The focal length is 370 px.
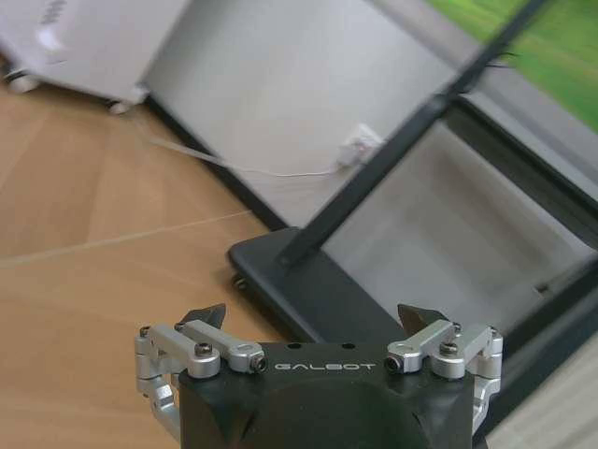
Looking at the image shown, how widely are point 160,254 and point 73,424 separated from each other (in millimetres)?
360

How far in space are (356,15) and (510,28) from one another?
0.406m

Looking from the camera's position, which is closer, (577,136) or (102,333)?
(102,333)

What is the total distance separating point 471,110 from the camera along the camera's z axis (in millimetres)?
712

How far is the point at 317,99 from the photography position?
42.94 inches

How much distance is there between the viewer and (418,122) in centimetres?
78.1

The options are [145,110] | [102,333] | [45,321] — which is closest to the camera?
[45,321]

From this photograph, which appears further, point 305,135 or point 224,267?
point 305,135

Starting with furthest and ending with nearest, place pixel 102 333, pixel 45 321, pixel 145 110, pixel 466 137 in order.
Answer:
pixel 145 110 → pixel 466 137 → pixel 102 333 → pixel 45 321

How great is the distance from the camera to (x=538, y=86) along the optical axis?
3.017ft

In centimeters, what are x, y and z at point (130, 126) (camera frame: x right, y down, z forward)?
(-48.2, -29.7, 107.0)

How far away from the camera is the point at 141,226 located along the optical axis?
2.407ft

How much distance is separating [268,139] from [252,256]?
518 millimetres

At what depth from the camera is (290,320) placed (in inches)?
27.54

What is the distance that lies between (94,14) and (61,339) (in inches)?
27.50

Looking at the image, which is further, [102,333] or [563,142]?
[563,142]

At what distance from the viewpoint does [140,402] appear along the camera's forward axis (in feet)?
1.472

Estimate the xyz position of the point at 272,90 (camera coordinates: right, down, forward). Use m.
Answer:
(-0.068, -0.425, 1.129)

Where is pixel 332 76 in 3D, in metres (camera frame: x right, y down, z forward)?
(0.110, -0.444, 1.069)

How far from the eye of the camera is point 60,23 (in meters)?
0.750

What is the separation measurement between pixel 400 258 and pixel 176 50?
0.991 metres

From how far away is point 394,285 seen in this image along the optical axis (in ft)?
3.569

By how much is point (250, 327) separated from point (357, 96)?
0.716 m
